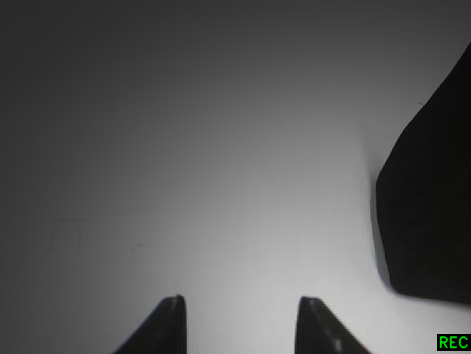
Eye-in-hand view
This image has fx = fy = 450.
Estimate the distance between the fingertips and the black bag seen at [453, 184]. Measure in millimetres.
292 mm
